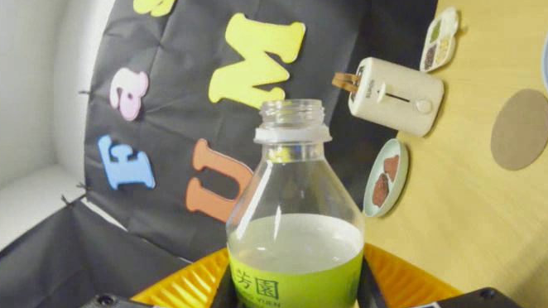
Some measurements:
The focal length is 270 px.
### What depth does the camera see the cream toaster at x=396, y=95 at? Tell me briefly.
Maybe 432 mm.

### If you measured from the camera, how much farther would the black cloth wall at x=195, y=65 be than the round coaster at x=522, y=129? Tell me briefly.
I'd say 673 mm.

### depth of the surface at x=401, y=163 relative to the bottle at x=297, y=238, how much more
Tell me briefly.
Close to 410 mm.

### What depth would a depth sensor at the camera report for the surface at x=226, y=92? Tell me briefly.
Its depth is about 869 mm.

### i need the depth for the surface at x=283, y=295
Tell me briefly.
About 92 mm from the camera.

